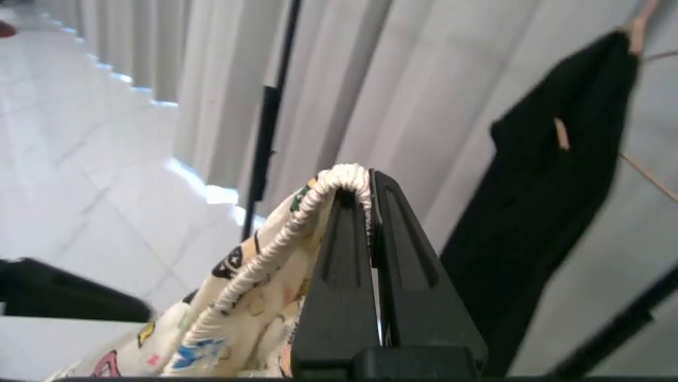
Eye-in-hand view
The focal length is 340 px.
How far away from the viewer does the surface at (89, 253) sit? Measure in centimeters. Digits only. 106.6
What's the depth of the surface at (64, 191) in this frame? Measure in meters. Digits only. 1.224
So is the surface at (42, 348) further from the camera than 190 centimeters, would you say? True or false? False
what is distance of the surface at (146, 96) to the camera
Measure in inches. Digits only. 75.0
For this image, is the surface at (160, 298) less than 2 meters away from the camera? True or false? True
